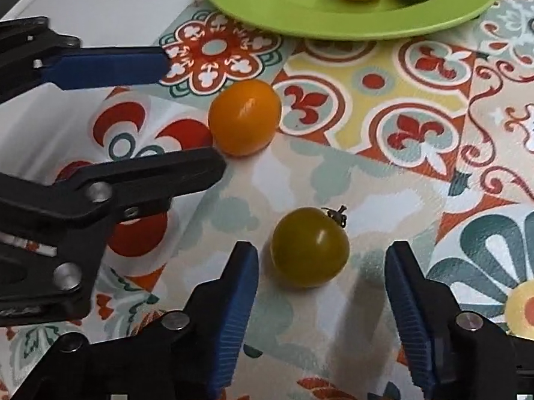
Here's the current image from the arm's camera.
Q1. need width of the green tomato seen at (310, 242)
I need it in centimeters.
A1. Approx. 2.7 cm.

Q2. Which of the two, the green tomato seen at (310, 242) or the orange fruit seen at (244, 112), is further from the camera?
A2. The orange fruit.

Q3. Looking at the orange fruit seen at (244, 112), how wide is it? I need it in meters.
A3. Approx. 0.033 m.

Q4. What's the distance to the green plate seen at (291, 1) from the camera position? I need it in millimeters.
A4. Approx. 224 mm.

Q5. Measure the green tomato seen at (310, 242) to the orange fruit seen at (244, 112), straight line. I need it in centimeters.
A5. Approx. 6.2 cm.

